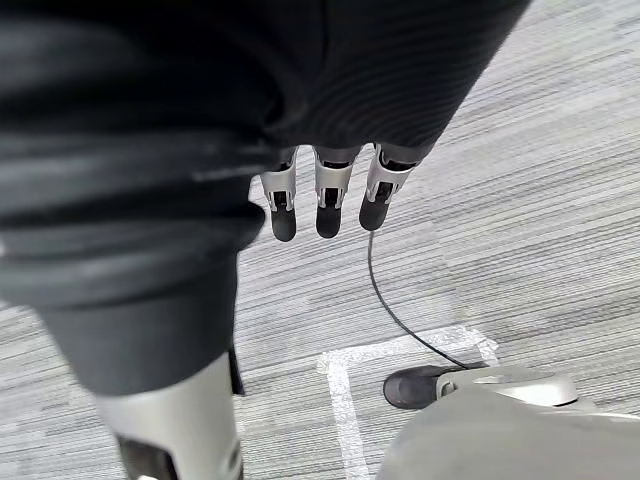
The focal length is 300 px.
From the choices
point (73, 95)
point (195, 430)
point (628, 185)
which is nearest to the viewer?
point (73, 95)

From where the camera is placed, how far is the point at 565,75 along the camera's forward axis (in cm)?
54.9

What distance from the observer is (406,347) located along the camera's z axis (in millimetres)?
535

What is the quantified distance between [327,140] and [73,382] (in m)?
0.98

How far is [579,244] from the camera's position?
494mm

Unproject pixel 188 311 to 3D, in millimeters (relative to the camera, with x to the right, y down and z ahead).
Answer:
(-25, 12, 60)

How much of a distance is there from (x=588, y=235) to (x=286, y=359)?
0.57 m

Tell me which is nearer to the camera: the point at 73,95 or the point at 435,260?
the point at 73,95

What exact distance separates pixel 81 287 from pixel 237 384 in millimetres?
49

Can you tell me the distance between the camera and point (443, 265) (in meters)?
0.55

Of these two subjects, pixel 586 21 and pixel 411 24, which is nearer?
pixel 411 24

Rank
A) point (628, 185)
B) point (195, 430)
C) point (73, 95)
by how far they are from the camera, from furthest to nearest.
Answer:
point (628, 185) → point (195, 430) → point (73, 95)

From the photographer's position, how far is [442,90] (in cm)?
6.0

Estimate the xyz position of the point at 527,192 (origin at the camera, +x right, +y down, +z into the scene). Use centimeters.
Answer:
(38.0, -10.6, 53.1)

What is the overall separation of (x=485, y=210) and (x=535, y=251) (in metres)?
0.10

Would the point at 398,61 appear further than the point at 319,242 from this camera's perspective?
No

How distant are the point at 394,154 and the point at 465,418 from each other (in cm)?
21.4

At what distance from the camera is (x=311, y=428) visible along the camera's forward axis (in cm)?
55.5

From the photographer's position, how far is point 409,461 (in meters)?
0.21

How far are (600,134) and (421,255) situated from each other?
36.6 cm

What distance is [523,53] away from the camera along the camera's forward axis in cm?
57.9

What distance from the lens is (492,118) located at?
57.3 centimetres

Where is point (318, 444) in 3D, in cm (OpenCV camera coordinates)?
(1.2, 34.8, 54.6)
